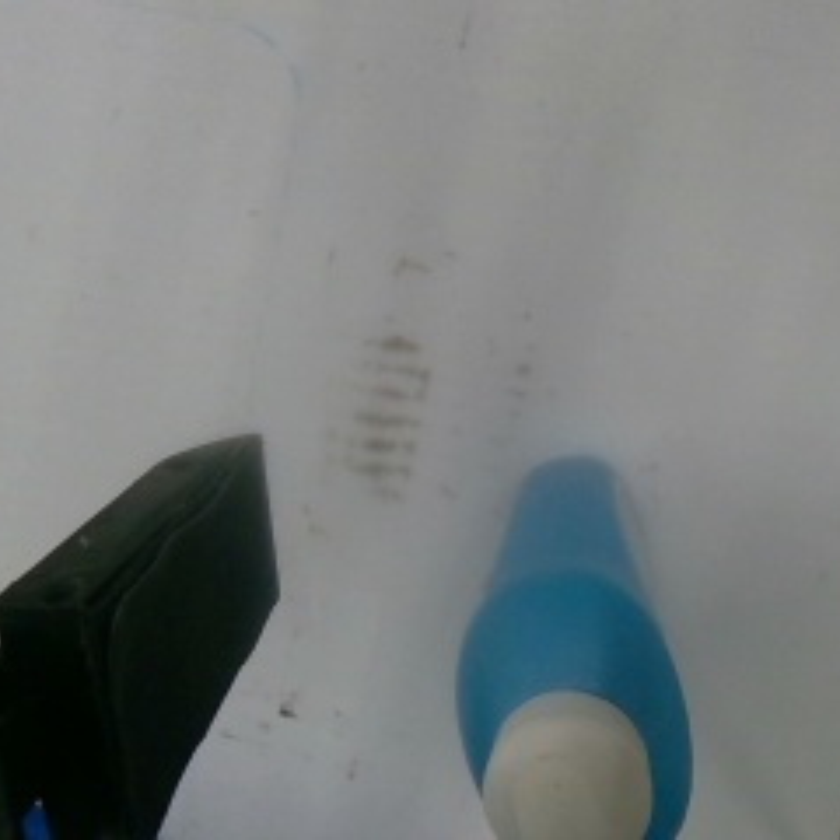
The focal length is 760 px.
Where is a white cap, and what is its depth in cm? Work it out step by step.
Location: (565, 785)
Endpoints: (488, 766), (649, 766)
Span in pixels = 649 - 488 = 161 px
Actual span ≈ 3.1 cm
Depth = focal length × actual span / span in pixels = 760 × 3.1 / 161 = 14.6 cm
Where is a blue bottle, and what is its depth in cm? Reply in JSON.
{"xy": [572, 712], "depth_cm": 14.8}
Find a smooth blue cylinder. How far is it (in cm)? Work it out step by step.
Location: (561, 635)
Endpoints: (463, 649), (666, 649)
Span in pixels = 666 - 463 = 203 px
Actual span ≈ 4.6 cm
Depth = focal length × actual span / span in pixels = 760 × 4.6 / 203 = 17.2 cm
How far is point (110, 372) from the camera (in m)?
0.343
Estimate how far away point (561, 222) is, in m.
0.314
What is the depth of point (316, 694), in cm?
35.2
